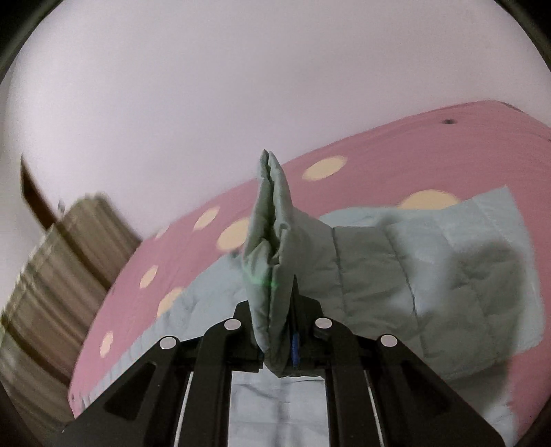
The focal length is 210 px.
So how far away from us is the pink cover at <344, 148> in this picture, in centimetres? About 52cm.
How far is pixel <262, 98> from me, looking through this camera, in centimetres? About 51cm.
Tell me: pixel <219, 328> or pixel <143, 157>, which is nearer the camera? Pixel <219, 328>.
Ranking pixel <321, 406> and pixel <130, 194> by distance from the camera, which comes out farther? Pixel <130, 194>.
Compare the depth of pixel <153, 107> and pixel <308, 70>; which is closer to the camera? Pixel <308, 70>.
